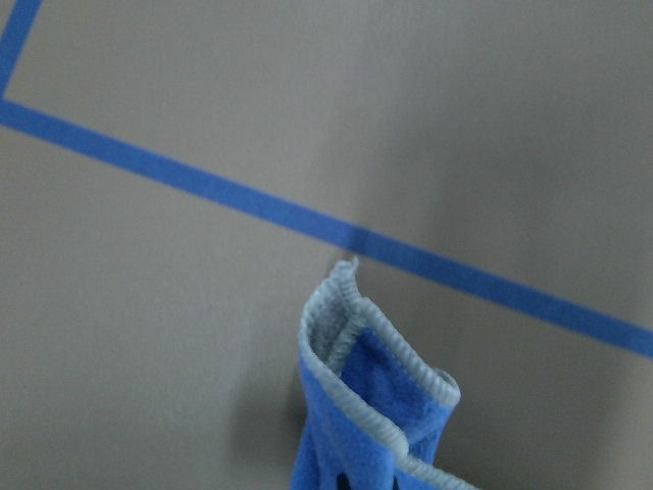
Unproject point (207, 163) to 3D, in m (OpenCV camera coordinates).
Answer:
(-0.048, -0.033, 0.194)

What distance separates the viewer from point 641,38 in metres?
0.201

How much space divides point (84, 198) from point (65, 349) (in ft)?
0.203

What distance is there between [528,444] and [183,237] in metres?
0.164

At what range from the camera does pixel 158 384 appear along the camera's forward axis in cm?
19.2

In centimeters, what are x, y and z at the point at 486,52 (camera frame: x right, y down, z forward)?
(6.8, -8.1, 19.8)

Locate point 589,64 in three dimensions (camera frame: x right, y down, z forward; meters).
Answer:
(0.112, -0.076, 0.199)

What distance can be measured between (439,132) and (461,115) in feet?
0.039

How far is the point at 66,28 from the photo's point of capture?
0.641 feet

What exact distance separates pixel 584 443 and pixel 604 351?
39 millimetres

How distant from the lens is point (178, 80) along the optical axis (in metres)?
0.195

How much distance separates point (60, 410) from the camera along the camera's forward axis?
0.627 feet

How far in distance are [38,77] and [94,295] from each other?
0.305 feet

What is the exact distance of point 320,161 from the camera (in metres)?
0.195

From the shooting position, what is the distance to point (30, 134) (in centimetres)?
19.3

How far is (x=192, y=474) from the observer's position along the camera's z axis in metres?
0.191

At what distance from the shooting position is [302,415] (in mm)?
193

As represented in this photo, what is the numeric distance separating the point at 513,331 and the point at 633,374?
0.053 meters
